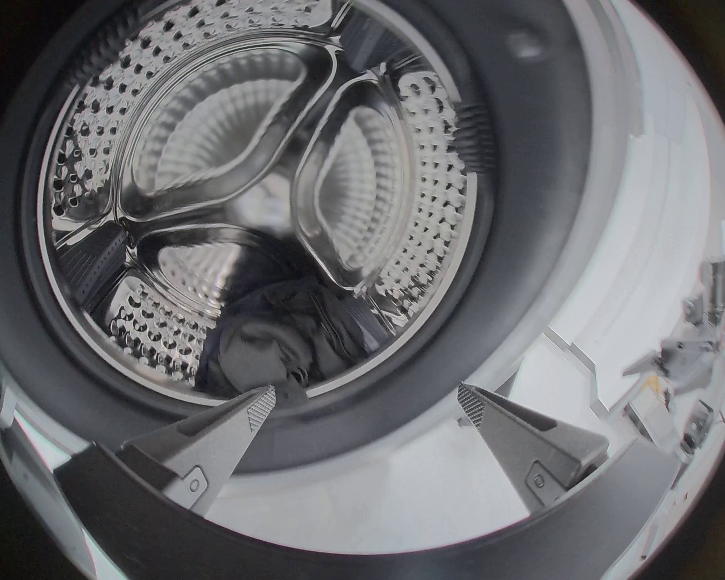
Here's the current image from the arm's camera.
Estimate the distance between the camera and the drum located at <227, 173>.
204 millimetres
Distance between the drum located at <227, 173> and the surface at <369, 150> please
219 millimetres
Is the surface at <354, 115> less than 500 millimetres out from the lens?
yep
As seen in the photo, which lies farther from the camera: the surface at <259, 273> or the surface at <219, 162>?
the surface at <259, 273>
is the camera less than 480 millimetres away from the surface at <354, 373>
yep
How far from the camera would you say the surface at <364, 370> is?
196 millimetres
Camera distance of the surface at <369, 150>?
282 millimetres
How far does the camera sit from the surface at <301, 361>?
209 millimetres
